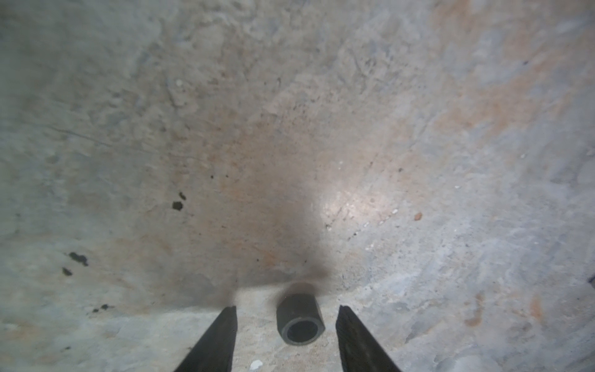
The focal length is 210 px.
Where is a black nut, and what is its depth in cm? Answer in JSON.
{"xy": [300, 326], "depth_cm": 9.9}
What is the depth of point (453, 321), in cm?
12.9
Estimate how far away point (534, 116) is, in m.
0.080
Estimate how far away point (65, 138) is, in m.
0.065
